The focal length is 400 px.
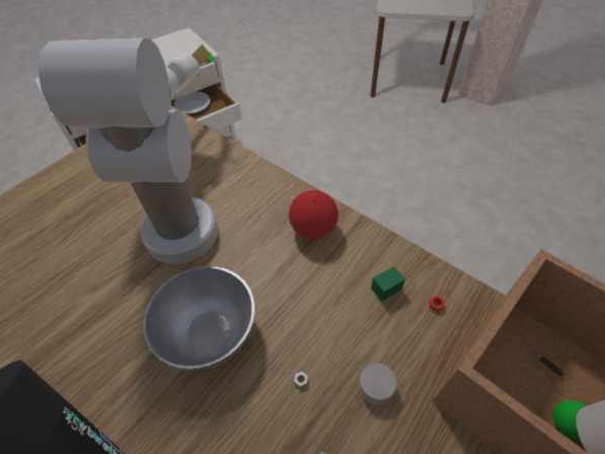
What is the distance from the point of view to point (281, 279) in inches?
24.46

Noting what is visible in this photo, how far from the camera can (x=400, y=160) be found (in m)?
1.906

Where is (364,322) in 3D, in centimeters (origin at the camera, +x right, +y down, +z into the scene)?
(8.8, 13.7, 57.3)

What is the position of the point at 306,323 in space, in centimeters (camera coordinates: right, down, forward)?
(0.5, 14.0, 57.5)

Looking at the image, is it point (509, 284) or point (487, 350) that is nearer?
point (487, 350)

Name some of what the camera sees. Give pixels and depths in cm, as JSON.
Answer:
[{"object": "bowl", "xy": [199, 318], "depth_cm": 58.1}, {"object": "cylinder", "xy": [377, 383], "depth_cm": 49.7}, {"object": "block", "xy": [387, 283], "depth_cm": 57.5}]

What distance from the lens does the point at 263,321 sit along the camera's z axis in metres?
0.579

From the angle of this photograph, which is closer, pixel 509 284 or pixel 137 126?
pixel 137 126

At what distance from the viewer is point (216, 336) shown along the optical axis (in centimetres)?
56.3

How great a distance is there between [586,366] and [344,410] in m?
0.320

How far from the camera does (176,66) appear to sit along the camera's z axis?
66.7 cm

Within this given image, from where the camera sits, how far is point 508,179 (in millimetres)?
1804

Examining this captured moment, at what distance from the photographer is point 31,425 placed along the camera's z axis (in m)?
0.244

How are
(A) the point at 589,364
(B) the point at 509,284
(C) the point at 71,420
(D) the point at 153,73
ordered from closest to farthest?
(C) the point at 71,420, (D) the point at 153,73, (A) the point at 589,364, (B) the point at 509,284

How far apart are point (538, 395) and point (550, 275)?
0.151 meters

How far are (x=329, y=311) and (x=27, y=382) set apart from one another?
39.6 centimetres

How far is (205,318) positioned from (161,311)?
6.2cm

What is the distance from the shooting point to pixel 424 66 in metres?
2.389
